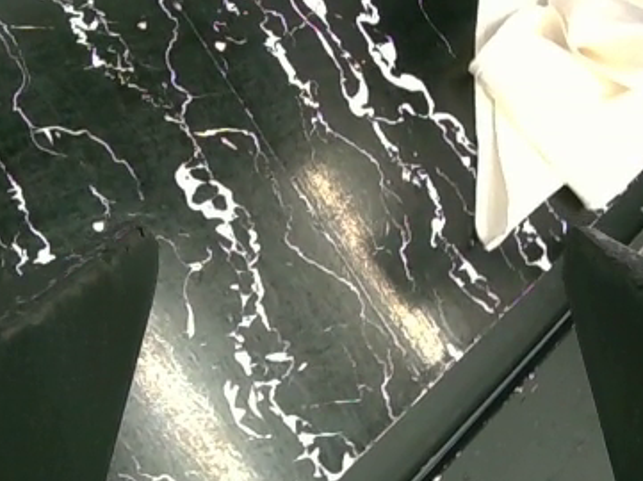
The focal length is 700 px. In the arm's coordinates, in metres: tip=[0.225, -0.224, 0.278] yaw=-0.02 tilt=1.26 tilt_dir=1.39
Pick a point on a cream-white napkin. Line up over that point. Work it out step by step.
Cream-white napkin: at (586, 66)
Spot straight below the gripper: (138, 336)
Error right in the picture ≈ 0.277 m
Error up in the picture ≈ 0.199 m
Picture right, in the arm's axes = (cos(yaw), sin(yaw)) = (cos(-0.02), sin(-0.02)) = (1.000, -0.020)
Picture up, in the arm's axes = (-sin(yaw), cos(yaw)) = (0.020, 1.000)
Move = error right × picture right + error up × picture up = 0.277 × (1.000, -0.020) + 0.199 × (0.020, 1.000) = (0.281, 0.193) m
Target = tip + move = (0.225, -0.224) + (0.281, 0.193) = (0.506, -0.031) m
Length of the move = √(0.281² + 0.193²) = 0.341 m
Lined up before moving (within 0.02 m)? 0.341 ≥ 0.02, so no
